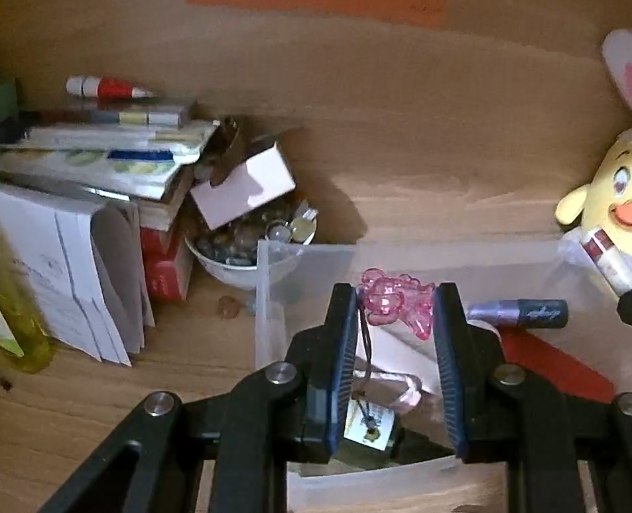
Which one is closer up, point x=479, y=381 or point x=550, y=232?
point x=479, y=381
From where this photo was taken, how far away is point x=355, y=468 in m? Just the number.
0.204
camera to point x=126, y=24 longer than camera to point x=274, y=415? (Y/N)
Y.
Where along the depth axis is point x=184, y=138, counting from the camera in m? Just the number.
0.250
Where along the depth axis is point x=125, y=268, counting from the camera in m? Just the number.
0.252
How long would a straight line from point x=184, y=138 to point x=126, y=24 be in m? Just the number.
0.128
